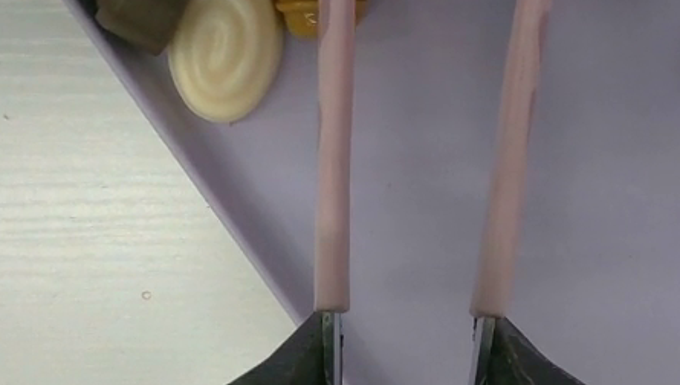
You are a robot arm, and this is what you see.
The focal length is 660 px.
Prompt: is the point at <222, 294> further away than 0.3 m from cam
Response: no

Prompt: What's the camera's distance to the point at <330, 347>? (in meters)
Response: 0.120 m

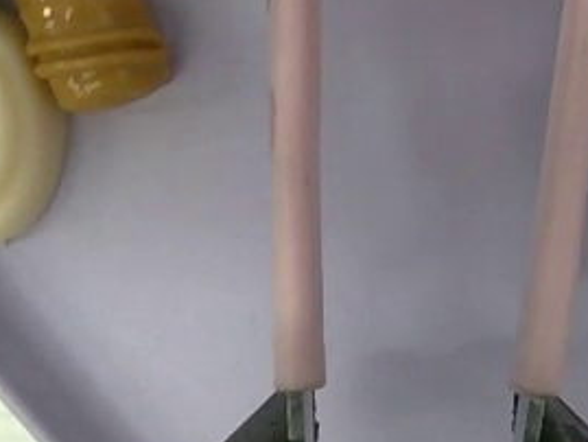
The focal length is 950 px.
Prompt: is the point at <412, 390> further away than 0.3 m from cam
Response: no

Prompt: What's the camera's distance to the point at <64, 338>? (in meters)
Response: 0.177 m

